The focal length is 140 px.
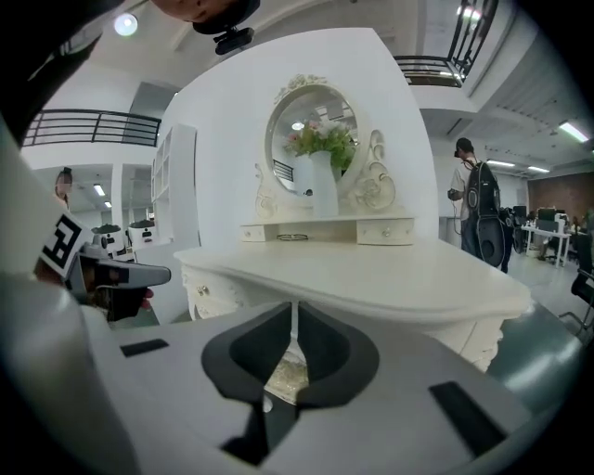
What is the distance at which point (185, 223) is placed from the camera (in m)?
1.079

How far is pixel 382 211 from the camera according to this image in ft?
1.531

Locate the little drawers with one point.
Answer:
[385, 230]

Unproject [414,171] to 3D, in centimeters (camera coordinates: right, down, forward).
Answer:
(43.1, -23.4, 40.1)

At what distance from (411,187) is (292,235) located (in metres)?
0.507

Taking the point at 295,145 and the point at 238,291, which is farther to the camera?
the point at 295,145

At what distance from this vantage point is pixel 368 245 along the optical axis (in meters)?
0.409

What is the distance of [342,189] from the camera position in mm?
522

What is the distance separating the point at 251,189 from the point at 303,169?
1.078 ft

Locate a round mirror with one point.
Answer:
[311, 130]

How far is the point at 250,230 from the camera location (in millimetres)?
631

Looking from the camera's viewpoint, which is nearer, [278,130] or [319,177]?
[319,177]

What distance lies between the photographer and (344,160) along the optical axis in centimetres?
48.0

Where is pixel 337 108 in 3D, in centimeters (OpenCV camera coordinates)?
(17.8, -56.1, 48.2)

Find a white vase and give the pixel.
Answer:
(322, 190)

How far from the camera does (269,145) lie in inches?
26.28

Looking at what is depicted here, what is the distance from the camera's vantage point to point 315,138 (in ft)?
1.388

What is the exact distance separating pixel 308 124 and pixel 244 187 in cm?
52.0

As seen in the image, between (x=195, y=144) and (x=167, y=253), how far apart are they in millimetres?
1076

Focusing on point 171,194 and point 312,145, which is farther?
point 171,194
